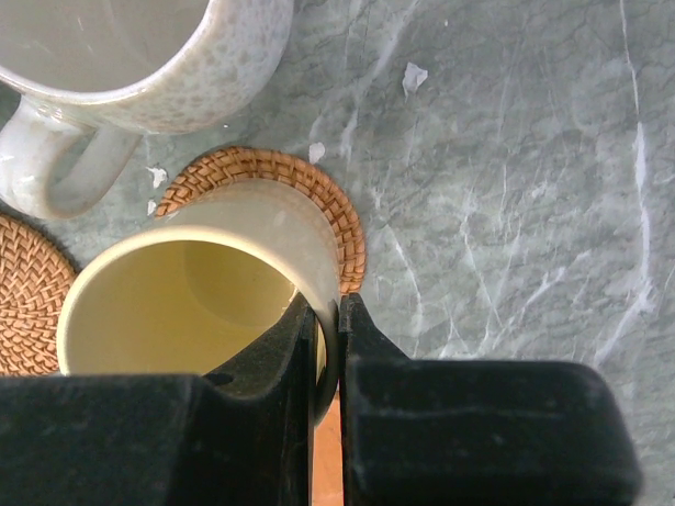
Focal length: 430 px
What's the z-distance of the spot at pixel (x=436, y=321) from the camera (mm)? 234mm
Give me the range from the camera to the spot at pixel (x=498, y=294). In mm, please. 228mm
How far is the spot at pixel (x=359, y=355) from me, looking through this camera (mm)? 87mm
Find the distance between the spot at pixel (x=487, y=20) and the camera. In mm, please. 186mm
The spot at pixel (x=435, y=7) is how far from the camera (mm)? 184mm
Where along the depth axis is the spot at pixel (x=233, y=103), counting from the camera (mm)? 145mm
